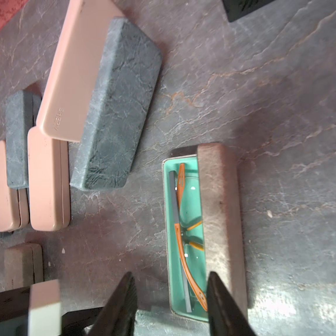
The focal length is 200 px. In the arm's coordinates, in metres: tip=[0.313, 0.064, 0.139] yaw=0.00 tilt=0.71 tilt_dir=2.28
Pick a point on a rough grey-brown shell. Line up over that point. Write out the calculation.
Rough grey-brown shell: pixel (220, 213)
Where the gripper would land: (217, 243)
Offset right in the image ≈ 0.003 m
Offset up in the image ≈ 0.023 m
Image right, in the arm's axes = (cos(yaw), sin(yaw)) = (cos(0.00), sin(0.00)) = (1.000, 0.000)
Image up, in the arm's axes = (-sin(yaw), cos(yaw)) = (0.000, 1.000)
Move = offset right * image right + offset up * image up = 0.003 * (1.000, 0.000) + 0.023 * (0.000, 1.000) = (0.003, 0.023) m
New position = tip + move = (0.313, 0.064) + (0.003, 0.023) = (0.316, 0.087) m
Distance to move = sqrt(0.003^2 + 0.023^2) = 0.023 m
Lined up to begin with (within 0.02 m)? 0.023 >= 0.02, so no
